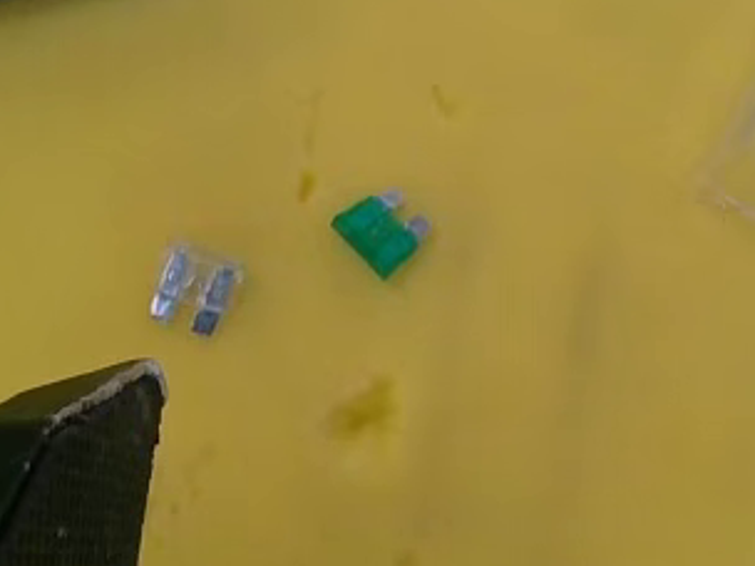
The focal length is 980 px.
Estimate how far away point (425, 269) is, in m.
0.23
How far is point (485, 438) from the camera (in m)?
0.22
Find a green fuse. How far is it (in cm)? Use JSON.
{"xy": [371, 227], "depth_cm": 22.2}
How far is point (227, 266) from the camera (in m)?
0.21
